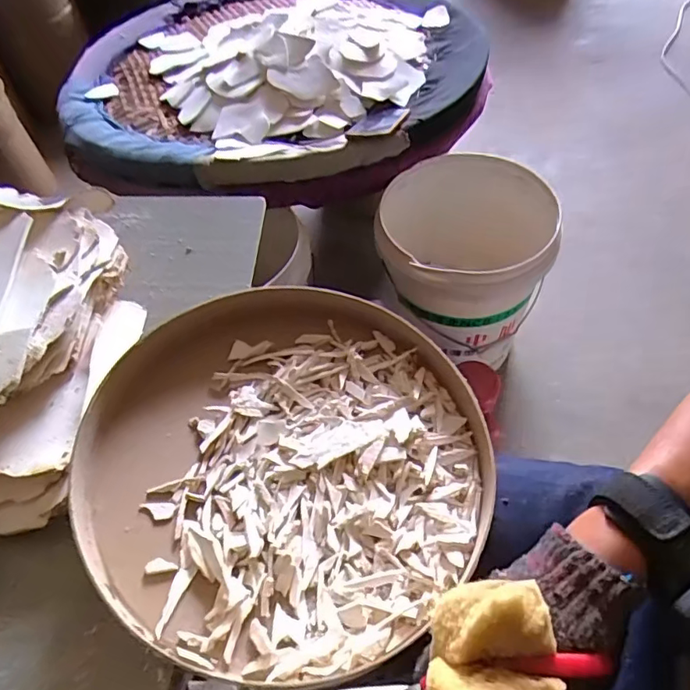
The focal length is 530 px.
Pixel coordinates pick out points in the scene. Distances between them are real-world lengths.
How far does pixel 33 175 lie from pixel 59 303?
1175mm

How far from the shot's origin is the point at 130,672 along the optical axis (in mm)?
345

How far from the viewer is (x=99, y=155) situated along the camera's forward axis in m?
0.922

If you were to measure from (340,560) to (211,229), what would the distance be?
375 millimetres

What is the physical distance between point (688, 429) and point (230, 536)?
30.1 centimetres

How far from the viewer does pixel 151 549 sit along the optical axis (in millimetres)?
379

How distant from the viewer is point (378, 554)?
1.267 ft

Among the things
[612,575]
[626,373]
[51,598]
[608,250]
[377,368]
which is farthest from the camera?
[608,250]

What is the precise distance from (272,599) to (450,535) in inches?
5.24

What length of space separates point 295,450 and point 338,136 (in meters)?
0.617

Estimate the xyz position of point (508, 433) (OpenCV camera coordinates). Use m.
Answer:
(0.307, 0.166, 1.006)

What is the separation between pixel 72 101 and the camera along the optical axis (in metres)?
1.037

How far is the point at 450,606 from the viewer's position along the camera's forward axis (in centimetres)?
27.0

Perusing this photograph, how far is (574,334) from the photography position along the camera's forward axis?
1098mm

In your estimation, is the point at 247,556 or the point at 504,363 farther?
the point at 504,363

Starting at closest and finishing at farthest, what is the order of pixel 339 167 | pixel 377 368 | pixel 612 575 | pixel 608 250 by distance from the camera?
pixel 612 575 < pixel 377 368 < pixel 339 167 < pixel 608 250

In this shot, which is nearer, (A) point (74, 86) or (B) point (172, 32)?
(A) point (74, 86)

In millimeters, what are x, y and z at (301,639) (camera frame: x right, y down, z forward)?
(-29, 194, 352)

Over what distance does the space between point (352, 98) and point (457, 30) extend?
249 millimetres

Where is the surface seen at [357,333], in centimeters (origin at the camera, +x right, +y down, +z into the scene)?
(1.1, -1.1, 50.3)

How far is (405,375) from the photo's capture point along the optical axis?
0.475m

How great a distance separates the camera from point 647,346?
100.8cm

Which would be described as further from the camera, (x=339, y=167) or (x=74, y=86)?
(x=74, y=86)
